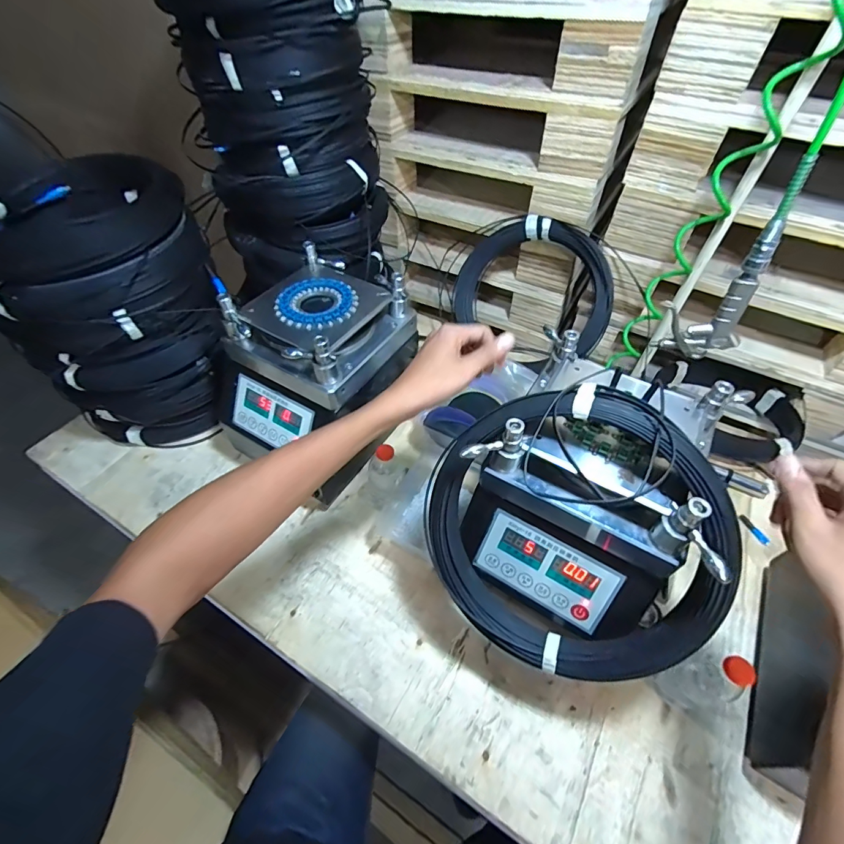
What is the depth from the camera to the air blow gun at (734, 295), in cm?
49.4
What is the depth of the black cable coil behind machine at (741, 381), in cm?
81.9
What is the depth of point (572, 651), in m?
0.41
